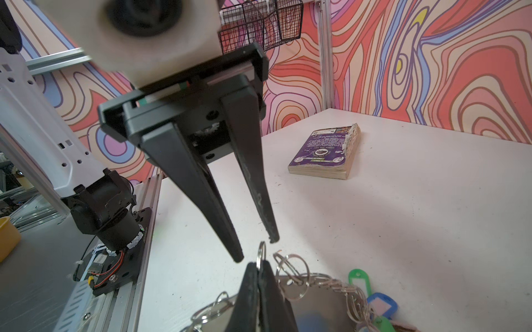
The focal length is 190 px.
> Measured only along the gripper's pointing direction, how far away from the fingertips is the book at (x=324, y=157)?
About 12.9 inches, forward only.
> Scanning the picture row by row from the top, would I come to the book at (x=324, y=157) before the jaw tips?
Yes.
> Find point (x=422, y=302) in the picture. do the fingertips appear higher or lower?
In the picture, the fingertips appear higher than point (x=422, y=302).
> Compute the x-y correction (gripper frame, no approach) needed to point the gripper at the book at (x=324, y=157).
It's 6.4 inches right and 3.6 inches down.
